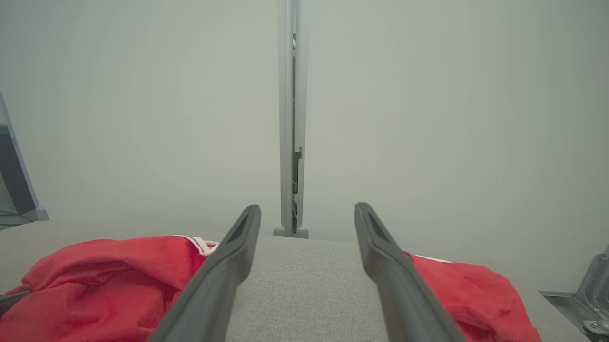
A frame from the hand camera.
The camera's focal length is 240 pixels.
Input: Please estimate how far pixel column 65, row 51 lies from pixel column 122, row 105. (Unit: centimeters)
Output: About 23.3 cm
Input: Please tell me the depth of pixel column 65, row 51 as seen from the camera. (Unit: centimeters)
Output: About 67.6 cm
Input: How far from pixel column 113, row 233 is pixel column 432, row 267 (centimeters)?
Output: About 55.9 cm
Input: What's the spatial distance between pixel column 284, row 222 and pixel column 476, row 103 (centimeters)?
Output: About 64.1 cm
